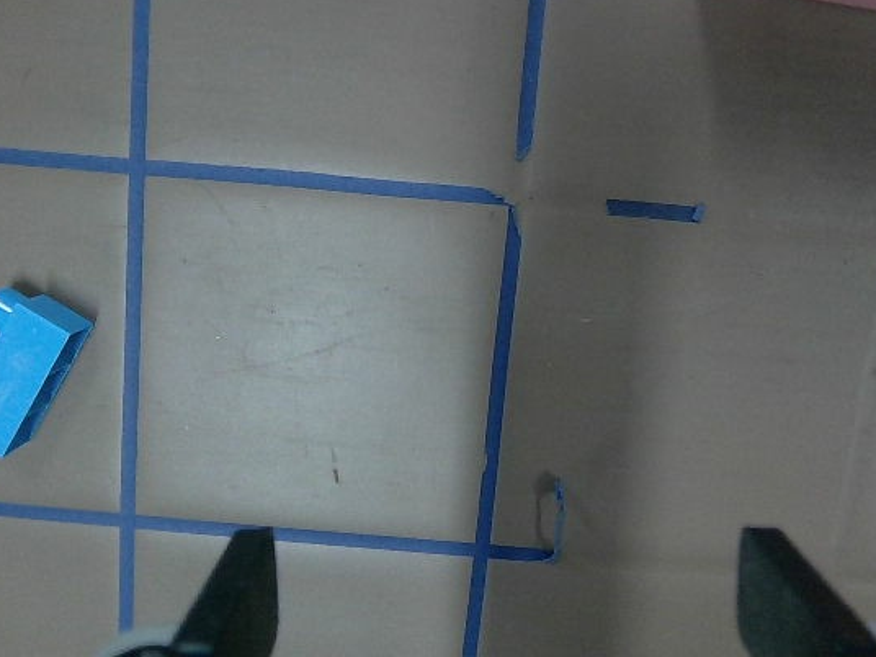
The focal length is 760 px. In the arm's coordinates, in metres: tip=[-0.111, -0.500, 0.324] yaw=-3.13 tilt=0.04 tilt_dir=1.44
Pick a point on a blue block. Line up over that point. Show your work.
Blue block: pixel (13, 370)
Going straight down, the gripper lands at: (476, 282)
Offset right in the picture ~ -0.288 m
Offset up in the picture ~ -0.048 m
Picture right, in the arm's axes = (cos(yaw), sin(yaw)) = (cos(-3.13), sin(-3.13)) = (-1.000, -0.012)
Picture up, in the arm's axes = (-sin(yaw), cos(yaw)) = (0.012, -1.000)
Move = offset right * picture right + offset up * picture up = -0.288 * (-1.000, -0.012) + (-0.048) * (0.012, -1.000) = (0.287, 0.051) m
Goal = tip + move = (-0.111, -0.500) + (0.287, 0.051) = (0.176, -0.449) m
Distance to move = sqrt(0.287**2 + 0.051**2) = 0.291 m
Lined up to begin with (within 0.02 m)? 0.291 >= 0.02, so no
